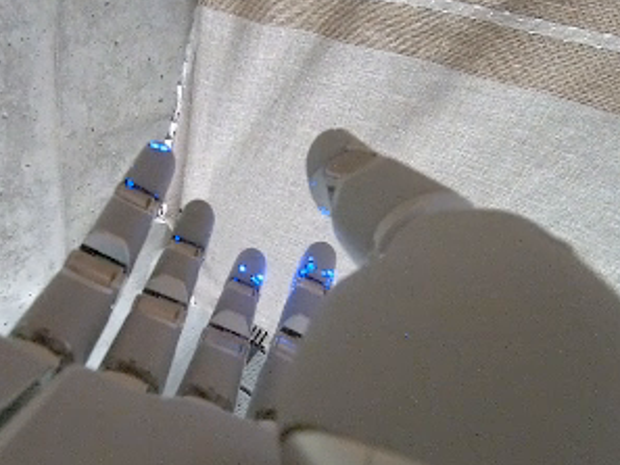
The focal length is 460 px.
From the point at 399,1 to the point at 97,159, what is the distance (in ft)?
1.410

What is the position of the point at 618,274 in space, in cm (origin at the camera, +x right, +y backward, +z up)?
(32.9, -56.2, -4.7)

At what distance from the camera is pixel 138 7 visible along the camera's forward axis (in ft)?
1.978

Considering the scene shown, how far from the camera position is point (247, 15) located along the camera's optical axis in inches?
25.15

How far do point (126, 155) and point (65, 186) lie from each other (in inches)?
4.64

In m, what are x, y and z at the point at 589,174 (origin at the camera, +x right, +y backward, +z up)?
(0.283, -0.542, 0.051)

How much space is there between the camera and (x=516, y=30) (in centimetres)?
52.6

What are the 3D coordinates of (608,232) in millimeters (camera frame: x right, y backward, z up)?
(311, -554, -5)

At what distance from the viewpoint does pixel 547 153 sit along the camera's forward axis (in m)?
0.552

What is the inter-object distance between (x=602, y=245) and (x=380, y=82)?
29.5cm

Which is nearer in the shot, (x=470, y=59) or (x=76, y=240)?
(x=470, y=59)

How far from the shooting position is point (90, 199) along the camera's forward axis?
2.176ft

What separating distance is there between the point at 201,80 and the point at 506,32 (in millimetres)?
400

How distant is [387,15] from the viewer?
0.571 m

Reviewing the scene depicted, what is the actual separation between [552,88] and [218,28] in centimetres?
41.2

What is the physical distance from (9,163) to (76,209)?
0.141m

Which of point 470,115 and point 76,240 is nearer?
point 470,115

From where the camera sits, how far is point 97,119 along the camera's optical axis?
0.613 m

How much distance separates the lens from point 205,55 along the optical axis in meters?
0.688

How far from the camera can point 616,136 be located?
52.2 cm
